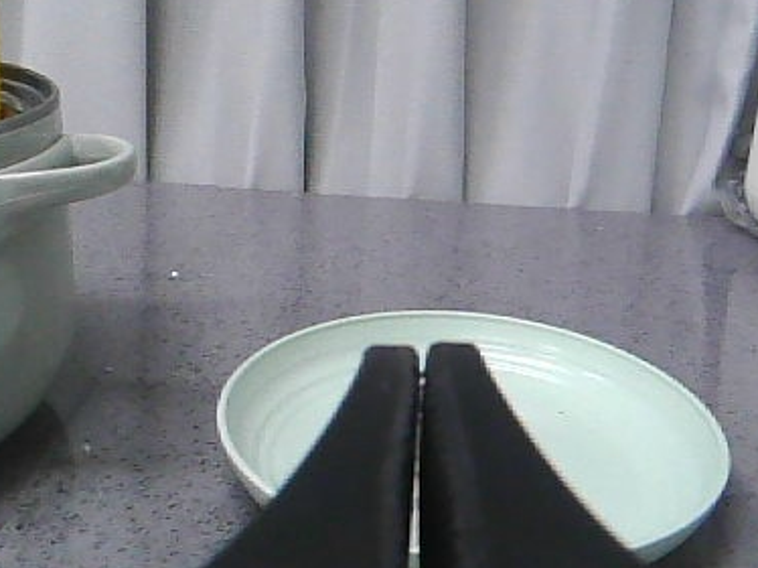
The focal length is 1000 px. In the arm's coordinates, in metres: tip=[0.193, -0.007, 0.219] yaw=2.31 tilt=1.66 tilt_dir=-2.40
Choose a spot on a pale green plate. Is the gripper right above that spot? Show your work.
Pale green plate: pixel (588, 424)
Spot straight below the gripper: below the image
Offset right in the image ≈ 0.080 m
Offset up in the image ≈ 0.273 m
Image right, in the arm's axes = (cos(yaw), sin(yaw)) = (cos(2.31), sin(2.31)) = (-0.674, 0.739)
Image up, in the arm's axes = (-sin(yaw), cos(yaw)) = (-0.739, -0.674)
Move = offset right · image right + offset up · image up = 0.080 · (-0.674, 0.739) + 0.273 · (-0.739, -0.674) = (-0.256, -0.125) m
New position = tip + move = (0.193, -0.007) + (-0.256, -0.125) = (-0.063, -0.132) m
Distance to move = √((-0.256)² + (-0.125)²) = 0.285 m
Lined up (within 0.02 m)? 0.285 ≥ 0.02, so no
